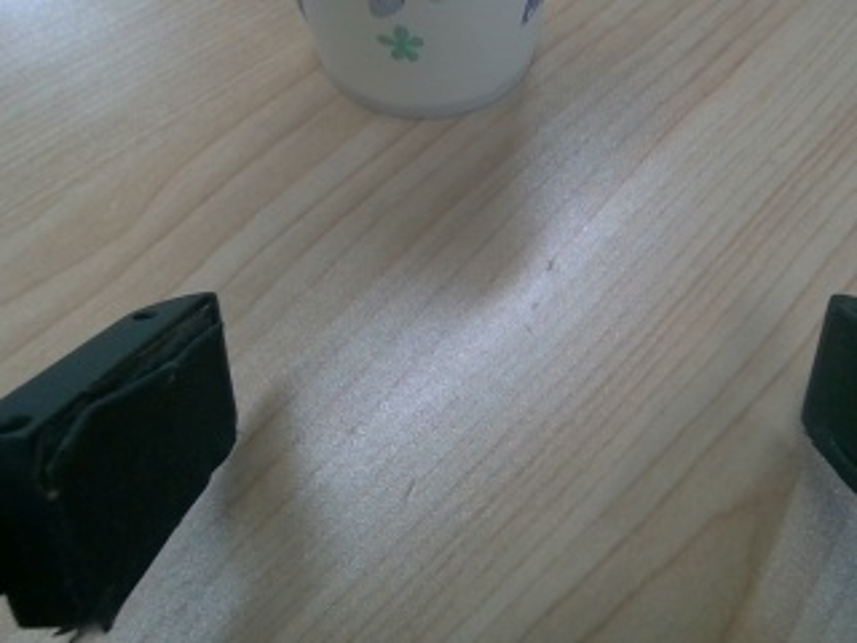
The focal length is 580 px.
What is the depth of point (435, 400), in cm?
10.3
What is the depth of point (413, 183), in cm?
12.3
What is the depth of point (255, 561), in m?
0.09
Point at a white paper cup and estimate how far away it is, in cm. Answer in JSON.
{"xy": [424, 57], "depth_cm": 11.6}
